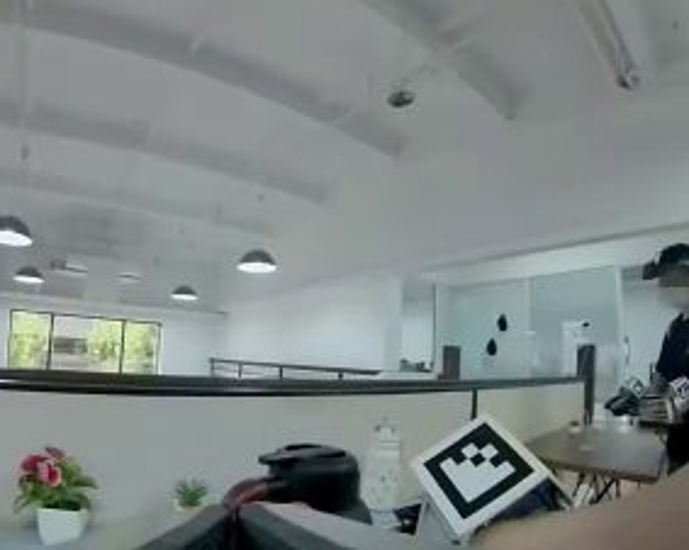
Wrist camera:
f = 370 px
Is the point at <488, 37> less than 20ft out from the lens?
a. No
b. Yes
b
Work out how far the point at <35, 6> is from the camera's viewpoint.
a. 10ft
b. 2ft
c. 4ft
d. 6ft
d
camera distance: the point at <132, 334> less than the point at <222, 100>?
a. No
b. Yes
a
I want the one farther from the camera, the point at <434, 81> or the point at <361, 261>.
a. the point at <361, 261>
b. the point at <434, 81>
a
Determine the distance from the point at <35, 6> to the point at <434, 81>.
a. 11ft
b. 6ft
a
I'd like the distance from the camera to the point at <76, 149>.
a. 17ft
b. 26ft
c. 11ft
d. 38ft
c
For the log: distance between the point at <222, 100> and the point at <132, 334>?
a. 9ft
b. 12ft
b
